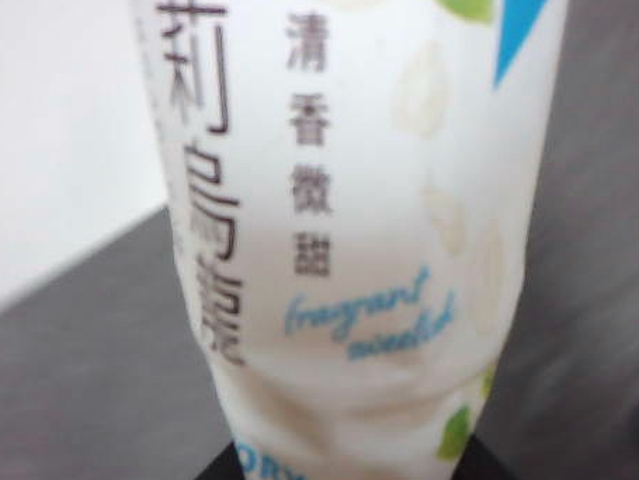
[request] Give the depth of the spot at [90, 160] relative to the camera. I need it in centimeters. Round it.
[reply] approximately 58 cm
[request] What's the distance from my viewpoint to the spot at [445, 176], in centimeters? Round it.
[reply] approximately 6 cm
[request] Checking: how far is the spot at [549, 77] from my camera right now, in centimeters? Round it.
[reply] approximately 7 cm
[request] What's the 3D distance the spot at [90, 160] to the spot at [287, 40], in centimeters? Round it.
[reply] approximately 56 cm
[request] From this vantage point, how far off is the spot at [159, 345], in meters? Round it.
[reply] approximately 0.47 m
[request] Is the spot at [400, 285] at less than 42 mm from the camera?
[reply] no
